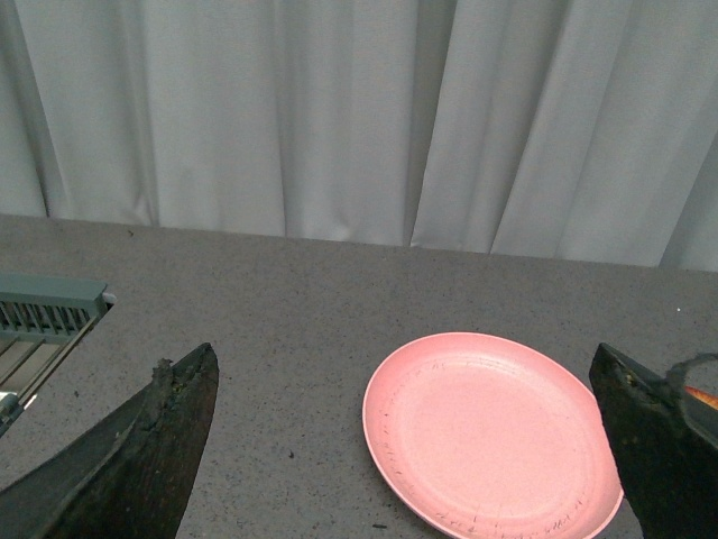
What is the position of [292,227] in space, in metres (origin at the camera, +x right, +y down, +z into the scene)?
(-0.107, -0.078, 0.724)

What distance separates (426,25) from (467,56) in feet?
0.214

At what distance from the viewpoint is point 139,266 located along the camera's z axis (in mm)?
632

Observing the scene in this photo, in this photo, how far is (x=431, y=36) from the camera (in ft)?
1.834

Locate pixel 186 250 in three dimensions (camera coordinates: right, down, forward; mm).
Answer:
(-258, -38, 671)

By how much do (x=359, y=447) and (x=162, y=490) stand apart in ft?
1.139

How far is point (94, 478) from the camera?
0.202 ft

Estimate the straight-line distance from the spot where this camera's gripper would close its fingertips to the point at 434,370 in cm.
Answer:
38.4

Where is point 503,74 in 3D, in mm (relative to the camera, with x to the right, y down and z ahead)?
(184, -256, 567)

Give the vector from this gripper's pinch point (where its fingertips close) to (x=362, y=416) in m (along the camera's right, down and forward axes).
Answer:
(-0.006, 0.105, 0.292)

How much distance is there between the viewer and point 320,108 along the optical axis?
2.004 feet

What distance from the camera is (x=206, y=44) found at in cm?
57.2

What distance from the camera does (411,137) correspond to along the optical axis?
626mm

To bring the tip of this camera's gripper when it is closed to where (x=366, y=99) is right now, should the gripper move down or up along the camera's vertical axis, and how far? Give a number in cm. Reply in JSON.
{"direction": "up", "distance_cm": 25.3}

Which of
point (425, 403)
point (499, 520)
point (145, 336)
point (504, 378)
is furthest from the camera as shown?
point (145, 336)

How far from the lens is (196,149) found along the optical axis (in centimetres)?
65.6

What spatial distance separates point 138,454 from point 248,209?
26.07 inches

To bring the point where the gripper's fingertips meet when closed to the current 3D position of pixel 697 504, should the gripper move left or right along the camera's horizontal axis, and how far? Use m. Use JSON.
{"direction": "right", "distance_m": 0.044}

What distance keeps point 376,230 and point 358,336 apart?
0.227 metres

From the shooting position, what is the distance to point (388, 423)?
16.21 inches

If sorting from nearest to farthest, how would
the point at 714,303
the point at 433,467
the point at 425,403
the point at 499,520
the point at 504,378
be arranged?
the point at 499,520 < the point at 433,467 < the point at 425,403 < the point at 504,378 < the point at 714,303

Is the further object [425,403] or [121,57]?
[121,57]

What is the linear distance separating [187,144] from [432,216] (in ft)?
1.232

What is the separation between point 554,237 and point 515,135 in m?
0.176

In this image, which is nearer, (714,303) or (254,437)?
(254,437)

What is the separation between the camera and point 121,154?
26.60 inches
